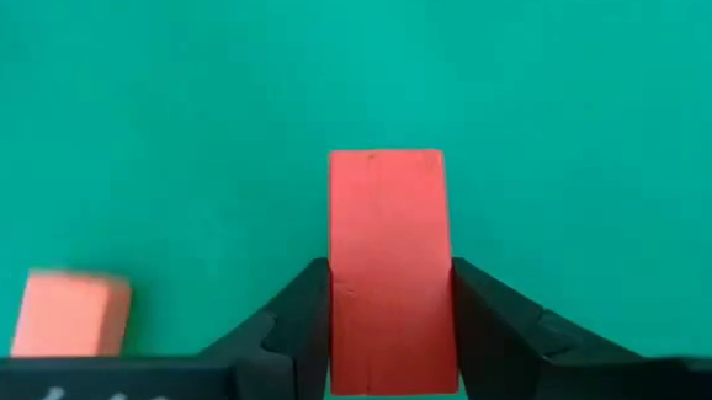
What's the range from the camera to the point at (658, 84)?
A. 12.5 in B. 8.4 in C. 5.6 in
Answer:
C
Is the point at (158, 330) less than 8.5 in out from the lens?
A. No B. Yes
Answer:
B
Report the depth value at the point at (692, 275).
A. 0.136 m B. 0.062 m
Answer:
A
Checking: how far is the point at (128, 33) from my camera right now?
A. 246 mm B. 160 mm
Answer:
B
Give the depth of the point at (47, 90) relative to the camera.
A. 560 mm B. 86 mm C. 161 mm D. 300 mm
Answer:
C
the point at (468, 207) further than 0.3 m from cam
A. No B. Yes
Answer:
A
